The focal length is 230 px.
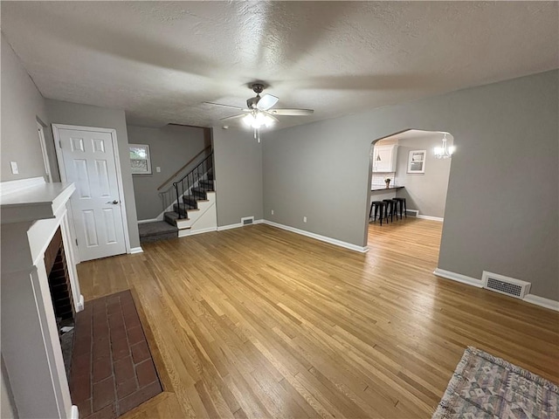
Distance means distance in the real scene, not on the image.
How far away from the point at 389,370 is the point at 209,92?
138 inches

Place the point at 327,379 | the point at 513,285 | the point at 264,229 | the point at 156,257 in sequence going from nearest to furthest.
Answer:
the point at 327,379
the point at 513,285
the point at 156,257
the point at 264,229

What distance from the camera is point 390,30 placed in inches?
65.3

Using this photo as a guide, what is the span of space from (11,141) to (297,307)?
2923 millimetres

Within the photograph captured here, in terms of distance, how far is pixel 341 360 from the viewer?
187 centimetres

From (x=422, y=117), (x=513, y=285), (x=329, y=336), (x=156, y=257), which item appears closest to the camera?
(x=329, y=336)

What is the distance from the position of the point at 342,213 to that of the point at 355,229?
1.29ft

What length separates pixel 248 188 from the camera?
6.19m

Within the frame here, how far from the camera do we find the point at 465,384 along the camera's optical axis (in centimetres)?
164

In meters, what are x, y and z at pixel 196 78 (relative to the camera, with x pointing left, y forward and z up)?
(0.93, 2.52, 1.46)

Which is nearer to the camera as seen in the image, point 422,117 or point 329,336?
point 329,336

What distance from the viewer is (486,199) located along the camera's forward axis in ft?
9.29

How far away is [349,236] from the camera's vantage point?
445cm

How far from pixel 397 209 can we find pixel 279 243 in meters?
4.77

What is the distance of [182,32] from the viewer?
5.56 ft

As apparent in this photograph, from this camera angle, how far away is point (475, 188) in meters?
2.90

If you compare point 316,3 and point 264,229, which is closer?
point 316,3

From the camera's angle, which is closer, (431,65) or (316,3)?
(316,3)

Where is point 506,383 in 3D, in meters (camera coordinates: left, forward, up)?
(-1.65, 1.64, -1.27)

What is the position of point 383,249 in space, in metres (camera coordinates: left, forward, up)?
(-2.05, 4.43, -0.78)

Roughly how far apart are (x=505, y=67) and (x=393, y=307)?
2713mm

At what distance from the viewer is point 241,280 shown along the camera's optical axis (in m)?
3.21

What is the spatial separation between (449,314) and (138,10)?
3.79 m
